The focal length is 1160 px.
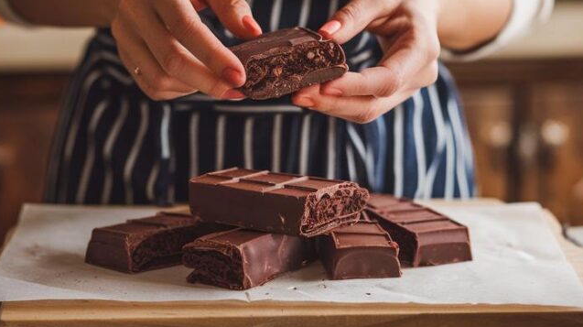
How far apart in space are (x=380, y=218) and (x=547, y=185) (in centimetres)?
157

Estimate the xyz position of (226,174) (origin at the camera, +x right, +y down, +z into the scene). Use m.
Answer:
(-0.07, 0.01, 1.25)

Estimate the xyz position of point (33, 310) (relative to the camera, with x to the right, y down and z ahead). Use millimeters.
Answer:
(-238, 135, 1078)

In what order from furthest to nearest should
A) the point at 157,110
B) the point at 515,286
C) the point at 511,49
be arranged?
the point at 511,49, the point at 157,110, the point at 515,286

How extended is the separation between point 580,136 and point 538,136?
103 mm

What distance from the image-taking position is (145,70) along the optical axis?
47.7 inches

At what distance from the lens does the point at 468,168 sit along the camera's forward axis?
5.48 feet

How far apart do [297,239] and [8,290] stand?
289 mm

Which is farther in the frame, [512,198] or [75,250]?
[512,198]

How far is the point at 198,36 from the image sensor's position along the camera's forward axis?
1.14m

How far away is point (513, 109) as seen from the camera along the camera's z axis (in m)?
2.69

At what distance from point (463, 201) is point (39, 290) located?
592 mm

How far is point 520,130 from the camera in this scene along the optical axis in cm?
270

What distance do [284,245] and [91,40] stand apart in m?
0.54

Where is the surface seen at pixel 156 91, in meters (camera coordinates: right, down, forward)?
(-0.14, -0.08, 1.22)

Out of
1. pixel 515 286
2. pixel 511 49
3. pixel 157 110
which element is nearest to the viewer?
pixel 515 286

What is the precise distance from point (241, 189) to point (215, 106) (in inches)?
12.8

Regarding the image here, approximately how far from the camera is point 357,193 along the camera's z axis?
1.23 m

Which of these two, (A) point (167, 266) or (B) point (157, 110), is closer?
(A) point (167, 266)

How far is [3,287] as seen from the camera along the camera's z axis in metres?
1.13

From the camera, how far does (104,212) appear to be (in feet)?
4.66

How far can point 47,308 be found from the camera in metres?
1.09
